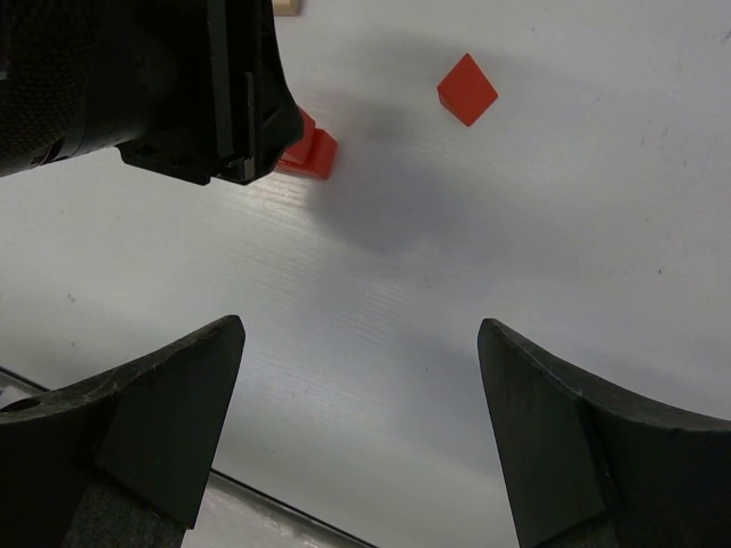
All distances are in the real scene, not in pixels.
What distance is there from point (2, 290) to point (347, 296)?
0.33m

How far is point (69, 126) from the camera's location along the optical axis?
0.425ft

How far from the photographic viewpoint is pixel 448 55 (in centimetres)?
31.5

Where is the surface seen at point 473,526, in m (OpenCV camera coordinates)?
(0.068, 0.177, 0.308)

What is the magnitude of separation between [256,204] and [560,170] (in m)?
0.22

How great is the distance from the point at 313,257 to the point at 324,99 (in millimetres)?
118

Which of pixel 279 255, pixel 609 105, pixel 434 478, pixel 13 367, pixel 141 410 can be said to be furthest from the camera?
pixel 13 367

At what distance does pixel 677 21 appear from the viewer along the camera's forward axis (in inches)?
11.12

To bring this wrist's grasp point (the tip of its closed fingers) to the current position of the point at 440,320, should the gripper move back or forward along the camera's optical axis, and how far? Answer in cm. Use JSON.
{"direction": "forward", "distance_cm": 16.5}

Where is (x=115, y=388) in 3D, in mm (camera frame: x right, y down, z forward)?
(-50, 23, 85)

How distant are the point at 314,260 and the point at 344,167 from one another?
7.3cm

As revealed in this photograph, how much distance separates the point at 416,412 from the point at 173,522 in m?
0.23

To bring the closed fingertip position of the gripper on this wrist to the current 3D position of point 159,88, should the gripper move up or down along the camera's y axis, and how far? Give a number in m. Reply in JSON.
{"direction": "up", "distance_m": 0.083}

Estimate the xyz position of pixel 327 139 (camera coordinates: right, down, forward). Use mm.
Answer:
(-34, -91, 312)

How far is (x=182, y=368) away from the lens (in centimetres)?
10.4

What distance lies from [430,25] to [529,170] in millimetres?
126

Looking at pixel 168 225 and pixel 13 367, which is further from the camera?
pixel 13 367

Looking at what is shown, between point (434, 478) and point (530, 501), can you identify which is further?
point (434, 478)

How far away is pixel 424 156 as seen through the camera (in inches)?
12.52

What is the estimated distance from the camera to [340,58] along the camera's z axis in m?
0.33

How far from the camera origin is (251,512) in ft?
1.12

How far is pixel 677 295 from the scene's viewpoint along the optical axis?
0.28 m

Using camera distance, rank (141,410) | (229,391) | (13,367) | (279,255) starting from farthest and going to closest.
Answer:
(13,367) → (279,255) → (229,391) → (141,410)

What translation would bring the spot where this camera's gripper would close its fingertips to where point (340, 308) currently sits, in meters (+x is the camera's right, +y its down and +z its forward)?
(-0.020, 0.009, 0.182)

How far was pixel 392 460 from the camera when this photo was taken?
321 millimetres

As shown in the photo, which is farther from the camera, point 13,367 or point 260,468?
point 13,367

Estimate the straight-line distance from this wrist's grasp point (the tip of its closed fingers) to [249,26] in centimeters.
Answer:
12.6
